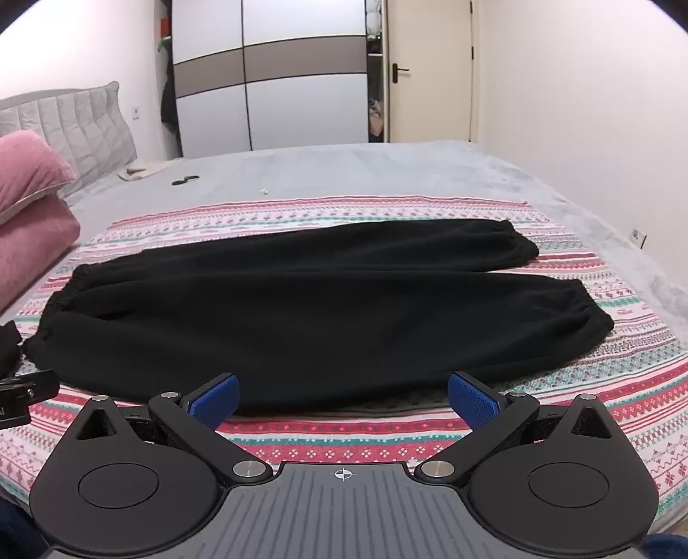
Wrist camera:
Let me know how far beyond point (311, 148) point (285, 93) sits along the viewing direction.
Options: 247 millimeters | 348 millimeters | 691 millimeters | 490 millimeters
490 millimeters
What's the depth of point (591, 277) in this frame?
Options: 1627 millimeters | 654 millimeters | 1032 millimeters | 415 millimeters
415 millimeters
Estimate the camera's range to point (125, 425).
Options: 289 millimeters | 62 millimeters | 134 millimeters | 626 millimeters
62 millimeters
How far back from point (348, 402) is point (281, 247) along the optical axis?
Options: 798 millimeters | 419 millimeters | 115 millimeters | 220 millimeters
220 millimeters
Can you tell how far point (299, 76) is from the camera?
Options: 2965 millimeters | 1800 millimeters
1800 millimeters
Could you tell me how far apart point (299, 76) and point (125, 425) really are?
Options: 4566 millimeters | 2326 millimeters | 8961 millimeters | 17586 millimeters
2326 millimeters
